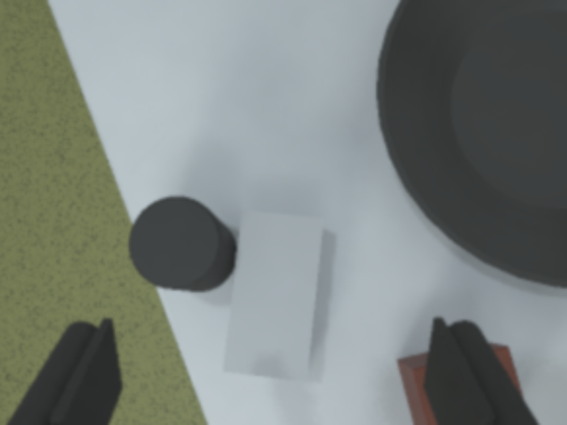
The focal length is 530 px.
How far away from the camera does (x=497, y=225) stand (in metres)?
0.21

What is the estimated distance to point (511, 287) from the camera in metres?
0.21

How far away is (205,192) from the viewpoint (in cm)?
22.7

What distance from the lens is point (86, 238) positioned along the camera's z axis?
0.93m

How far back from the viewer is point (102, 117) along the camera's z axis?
235mm

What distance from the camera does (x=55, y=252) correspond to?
92.9cm

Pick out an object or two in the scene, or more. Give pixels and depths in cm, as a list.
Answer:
- block (273, 295): 19.4 cm
- cylinder (182, 246): 18.0 cm

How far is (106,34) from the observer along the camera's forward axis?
24.2 cm

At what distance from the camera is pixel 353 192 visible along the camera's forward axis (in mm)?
225
